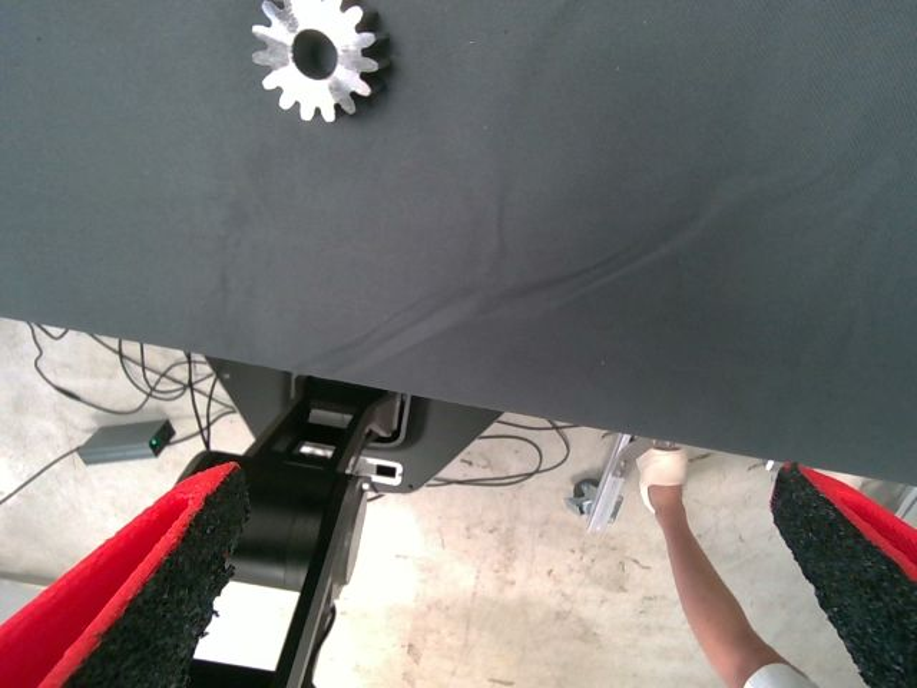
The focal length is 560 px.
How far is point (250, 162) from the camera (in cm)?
22.1
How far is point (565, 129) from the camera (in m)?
0.209
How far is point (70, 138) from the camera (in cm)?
22.0
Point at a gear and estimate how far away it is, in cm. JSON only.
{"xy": [317, 60], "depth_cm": 18.4}
